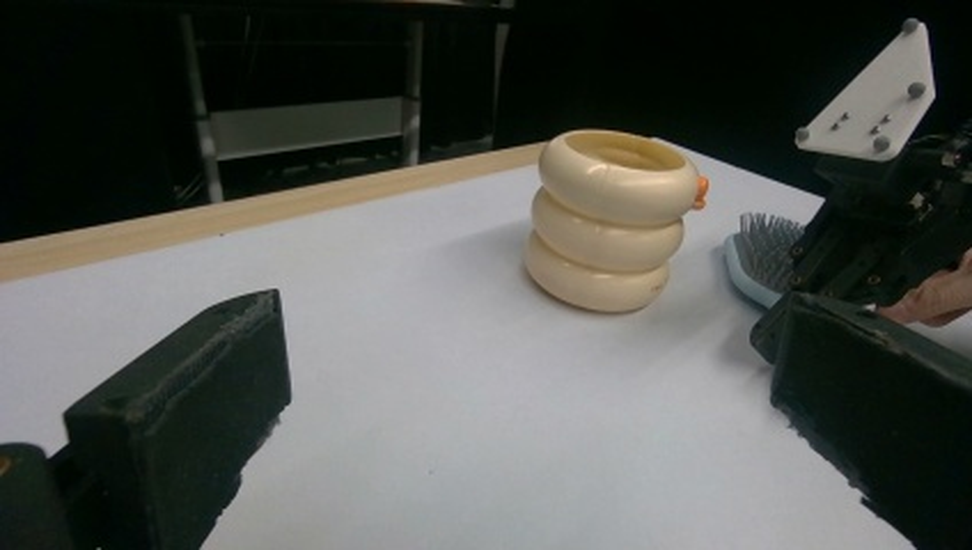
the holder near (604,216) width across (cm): 10
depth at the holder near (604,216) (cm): 30
